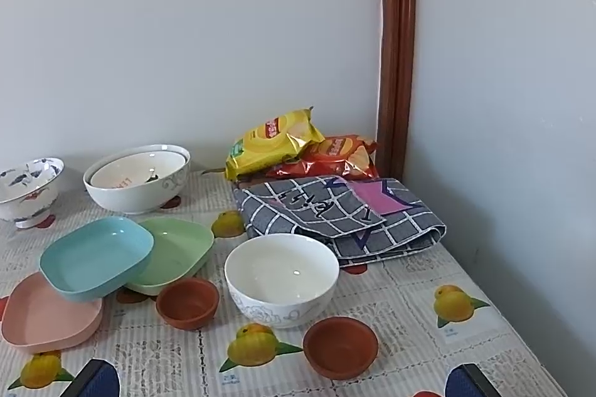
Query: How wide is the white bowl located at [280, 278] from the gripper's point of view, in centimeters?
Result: 11.7 centimeters.
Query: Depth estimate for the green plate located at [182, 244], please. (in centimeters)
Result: 54.6 centimeters.
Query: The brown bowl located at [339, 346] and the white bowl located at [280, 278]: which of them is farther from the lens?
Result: The white bowl.
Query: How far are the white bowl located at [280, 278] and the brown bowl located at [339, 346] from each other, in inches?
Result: 4.7 inches.
